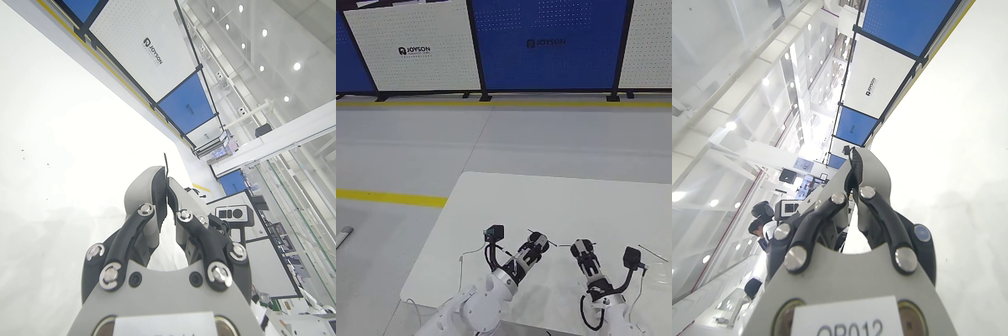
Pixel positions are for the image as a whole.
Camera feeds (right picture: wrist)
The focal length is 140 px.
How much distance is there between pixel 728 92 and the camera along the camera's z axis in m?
3.50

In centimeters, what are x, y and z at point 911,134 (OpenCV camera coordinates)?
(17.2, -7.9, 30.9)

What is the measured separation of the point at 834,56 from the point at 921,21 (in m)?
5.33

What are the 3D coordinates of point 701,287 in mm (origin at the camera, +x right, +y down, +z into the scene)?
(-3785, 3339, 4902)

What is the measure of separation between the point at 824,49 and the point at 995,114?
273.74 inches

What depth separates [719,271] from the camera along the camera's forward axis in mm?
5267

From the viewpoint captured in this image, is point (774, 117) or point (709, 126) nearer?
point (709, 126)

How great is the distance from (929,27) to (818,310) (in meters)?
2.17

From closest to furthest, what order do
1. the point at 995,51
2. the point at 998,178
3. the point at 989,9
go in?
the point at 998,178, the point at 995,51, the point at 989,9

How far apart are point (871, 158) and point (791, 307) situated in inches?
3.48

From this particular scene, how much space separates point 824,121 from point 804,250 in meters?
6.34

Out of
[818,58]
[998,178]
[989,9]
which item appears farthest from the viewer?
[818,58]

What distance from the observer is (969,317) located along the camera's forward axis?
109 mm

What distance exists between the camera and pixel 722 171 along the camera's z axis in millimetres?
4483

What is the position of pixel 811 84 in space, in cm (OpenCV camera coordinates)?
(-104.9, -327.1, 553.3)

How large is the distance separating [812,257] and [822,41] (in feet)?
22.63

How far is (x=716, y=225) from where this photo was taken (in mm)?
4961

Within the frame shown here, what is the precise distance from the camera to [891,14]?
1.30 metres

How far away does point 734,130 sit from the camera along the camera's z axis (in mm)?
4034

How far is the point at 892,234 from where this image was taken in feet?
0.21

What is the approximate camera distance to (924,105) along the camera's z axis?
0.29 meters

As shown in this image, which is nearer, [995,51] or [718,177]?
[995,51]

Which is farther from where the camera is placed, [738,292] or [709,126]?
[738,292]
